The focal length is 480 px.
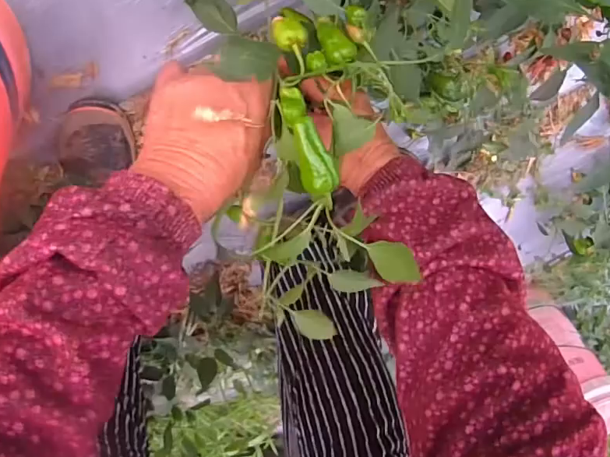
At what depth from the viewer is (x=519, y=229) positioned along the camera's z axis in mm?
781

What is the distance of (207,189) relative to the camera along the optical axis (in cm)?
27.1

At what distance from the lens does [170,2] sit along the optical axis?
1.447ft

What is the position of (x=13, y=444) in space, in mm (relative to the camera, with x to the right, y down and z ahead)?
(-119, 97, 163)

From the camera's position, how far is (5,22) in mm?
377

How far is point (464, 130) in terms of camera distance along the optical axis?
2.031ft

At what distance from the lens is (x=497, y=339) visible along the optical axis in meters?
0.270

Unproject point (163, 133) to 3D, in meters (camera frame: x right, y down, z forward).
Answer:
(-0.084, -0.056, 0.275)

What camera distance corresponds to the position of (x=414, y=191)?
1.051 ft

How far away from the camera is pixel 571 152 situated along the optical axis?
70.5 cm

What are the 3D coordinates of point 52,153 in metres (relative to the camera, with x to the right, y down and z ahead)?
(-0.318, -0.091, 0.543)

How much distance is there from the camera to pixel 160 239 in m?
0.238
